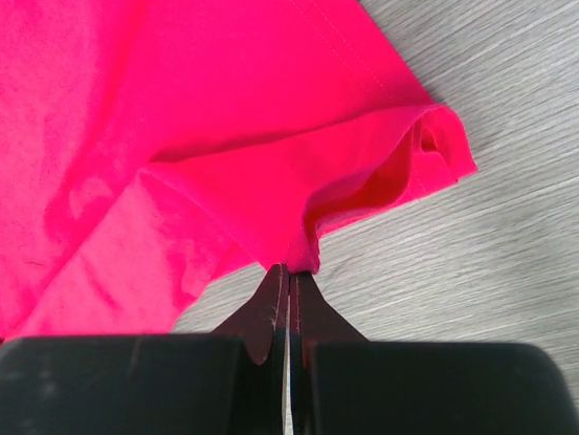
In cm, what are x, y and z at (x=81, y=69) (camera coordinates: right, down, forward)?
(-11.4, -8.1, 22.5)

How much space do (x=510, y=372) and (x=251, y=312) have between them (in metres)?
0.07

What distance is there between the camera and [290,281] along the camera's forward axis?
122 mm

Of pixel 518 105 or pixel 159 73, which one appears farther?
pixel 159 73

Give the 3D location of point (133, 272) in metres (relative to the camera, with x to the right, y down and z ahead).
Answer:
(-0.104, 0.036, 0.275)

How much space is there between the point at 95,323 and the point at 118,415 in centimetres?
31.7

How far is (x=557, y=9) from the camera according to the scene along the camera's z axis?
15.3 centimetres

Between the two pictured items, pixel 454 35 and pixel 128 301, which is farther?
pixel 128 301

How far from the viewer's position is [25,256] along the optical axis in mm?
310

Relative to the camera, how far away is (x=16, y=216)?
0.973 feet

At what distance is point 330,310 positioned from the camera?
9.7 cm

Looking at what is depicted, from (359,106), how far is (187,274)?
152 millimetres

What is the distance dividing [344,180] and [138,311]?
186 millimetres

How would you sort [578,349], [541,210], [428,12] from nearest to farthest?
1. [428,12]
2. [541,210]
3. [578,349]

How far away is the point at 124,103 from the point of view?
22.9 cm

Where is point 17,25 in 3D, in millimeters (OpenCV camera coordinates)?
(-150, -106, 229)

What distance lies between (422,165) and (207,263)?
0.14 m

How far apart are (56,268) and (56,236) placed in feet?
0.10

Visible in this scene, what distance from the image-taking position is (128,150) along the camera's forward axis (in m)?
0.24

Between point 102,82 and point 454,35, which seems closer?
point 454,35

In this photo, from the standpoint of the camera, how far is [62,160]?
10.10 inches

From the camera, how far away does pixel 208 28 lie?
19.5 centimetres

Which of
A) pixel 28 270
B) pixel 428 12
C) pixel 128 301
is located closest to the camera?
pixel 428 12
